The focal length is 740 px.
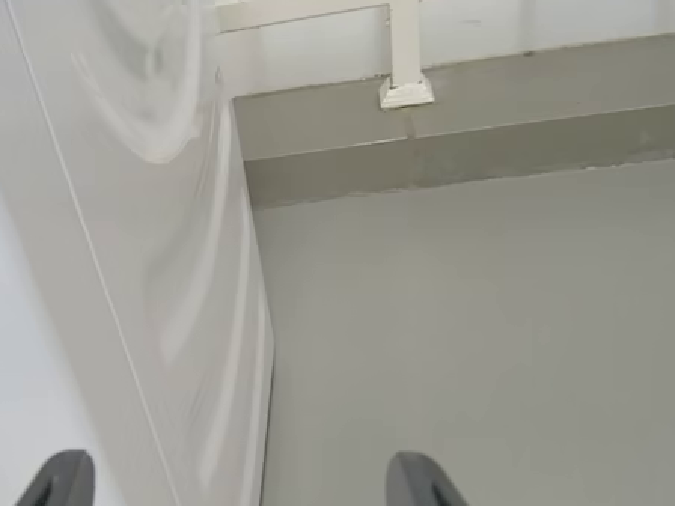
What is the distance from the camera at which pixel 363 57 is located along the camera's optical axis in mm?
1121

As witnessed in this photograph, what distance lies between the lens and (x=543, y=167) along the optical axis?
1004 mm

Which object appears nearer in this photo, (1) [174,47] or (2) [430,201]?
(1) [174,47]

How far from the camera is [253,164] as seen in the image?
99.5 centimetres

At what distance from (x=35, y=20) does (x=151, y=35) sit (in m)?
0.14

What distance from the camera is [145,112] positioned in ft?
1.15

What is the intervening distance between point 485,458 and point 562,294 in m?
0.24

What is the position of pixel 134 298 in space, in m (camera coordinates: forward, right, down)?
(0.311, -0.087, 0.020)

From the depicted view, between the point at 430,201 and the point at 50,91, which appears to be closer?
the point at 50,91

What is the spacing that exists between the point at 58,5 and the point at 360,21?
87.5cm

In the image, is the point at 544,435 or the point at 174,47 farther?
the point at 544,435

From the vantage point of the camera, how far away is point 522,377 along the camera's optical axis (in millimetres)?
693

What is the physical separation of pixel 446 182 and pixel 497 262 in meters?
0.20

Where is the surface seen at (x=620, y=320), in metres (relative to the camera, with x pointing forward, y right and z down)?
(0.745, 0.262, 0.067)

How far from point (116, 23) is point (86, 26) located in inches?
1.58

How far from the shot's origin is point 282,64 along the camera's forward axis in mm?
1124

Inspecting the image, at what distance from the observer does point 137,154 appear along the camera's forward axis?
33.5 centimetres

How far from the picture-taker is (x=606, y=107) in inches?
39.05

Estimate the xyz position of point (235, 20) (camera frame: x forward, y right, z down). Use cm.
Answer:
(102.5, -13.9, -30.9)

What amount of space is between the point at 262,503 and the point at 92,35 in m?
0.42

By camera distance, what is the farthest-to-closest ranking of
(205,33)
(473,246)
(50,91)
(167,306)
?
(473,246) > (205,33) > (167,306) > (50,91)

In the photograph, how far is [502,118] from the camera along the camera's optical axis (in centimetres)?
100.7

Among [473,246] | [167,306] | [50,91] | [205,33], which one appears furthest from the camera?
[473,246]
